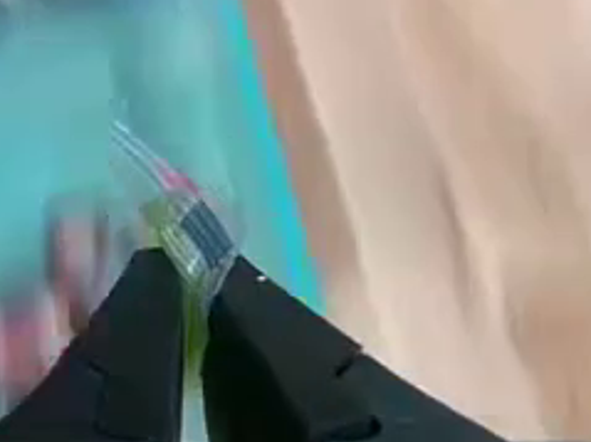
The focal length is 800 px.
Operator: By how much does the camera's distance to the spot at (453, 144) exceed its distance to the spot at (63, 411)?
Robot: 29.9 centimetres
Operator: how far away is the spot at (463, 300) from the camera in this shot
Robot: 33.8 centimetres
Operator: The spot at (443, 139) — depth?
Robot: 36.3 centimetres
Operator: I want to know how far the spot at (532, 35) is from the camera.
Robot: 37.9 centimetres
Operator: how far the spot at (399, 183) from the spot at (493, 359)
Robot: 7.9 centimetres
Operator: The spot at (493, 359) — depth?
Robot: 33.0 centimetres
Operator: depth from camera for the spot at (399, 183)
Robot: 35.8 centimetres
